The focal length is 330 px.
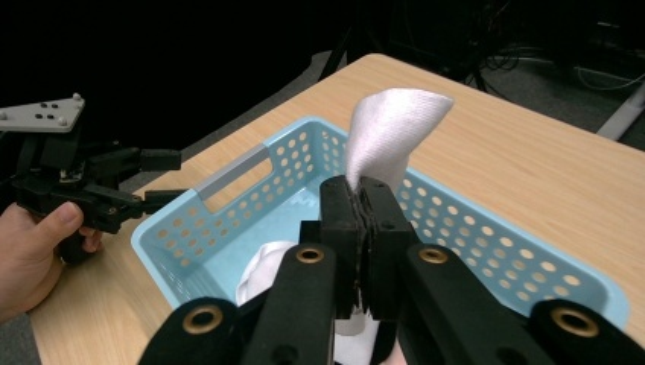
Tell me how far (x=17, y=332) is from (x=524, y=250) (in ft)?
4.761

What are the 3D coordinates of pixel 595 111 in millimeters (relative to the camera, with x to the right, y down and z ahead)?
(1153, -296, 1382)

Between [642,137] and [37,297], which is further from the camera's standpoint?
[642,137]

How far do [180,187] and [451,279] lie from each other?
1.344ft

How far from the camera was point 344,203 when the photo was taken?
92 mm

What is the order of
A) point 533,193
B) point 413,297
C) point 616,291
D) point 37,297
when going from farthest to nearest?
point 533,193 → point 37,297 → point 616,291 → point 413,297

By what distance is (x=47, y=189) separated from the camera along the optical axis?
0.876 feet

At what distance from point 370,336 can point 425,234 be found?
4.51 inches

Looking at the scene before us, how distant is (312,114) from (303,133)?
0.153 metres

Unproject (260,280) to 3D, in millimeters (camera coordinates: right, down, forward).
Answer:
(-54, 88, 294)

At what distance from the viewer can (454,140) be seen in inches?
16.75

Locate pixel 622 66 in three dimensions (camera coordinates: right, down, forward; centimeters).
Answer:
(141.8, -54.7, 155.0)

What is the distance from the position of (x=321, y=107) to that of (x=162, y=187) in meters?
0.251

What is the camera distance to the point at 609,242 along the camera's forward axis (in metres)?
0.312

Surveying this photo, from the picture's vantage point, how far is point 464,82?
62.69 inches

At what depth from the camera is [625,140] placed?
1.261 metres

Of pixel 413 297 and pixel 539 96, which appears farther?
pixel 539 96

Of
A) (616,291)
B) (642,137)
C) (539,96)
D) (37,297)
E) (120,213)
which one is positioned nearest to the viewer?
(616,291)

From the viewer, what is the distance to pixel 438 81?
522mm

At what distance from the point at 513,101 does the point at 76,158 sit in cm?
163.8

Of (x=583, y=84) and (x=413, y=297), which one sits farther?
(x=583, y=84)

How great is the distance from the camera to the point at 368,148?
0.386ft

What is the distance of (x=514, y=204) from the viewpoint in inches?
13.83
